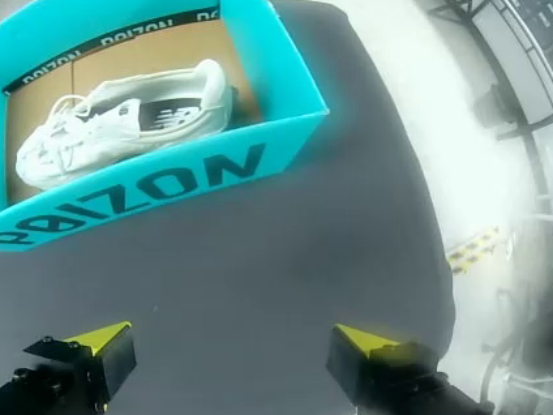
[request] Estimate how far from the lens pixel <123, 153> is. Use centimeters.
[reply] 24.0 cm
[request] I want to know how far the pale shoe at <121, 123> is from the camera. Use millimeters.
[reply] 225 mm
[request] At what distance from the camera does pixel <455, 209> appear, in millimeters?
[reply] 1344 mm
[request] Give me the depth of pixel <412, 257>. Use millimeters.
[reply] 371 mm
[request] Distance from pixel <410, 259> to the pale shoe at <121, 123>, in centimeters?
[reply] 40.5 cm
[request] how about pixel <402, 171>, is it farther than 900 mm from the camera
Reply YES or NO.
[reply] NO
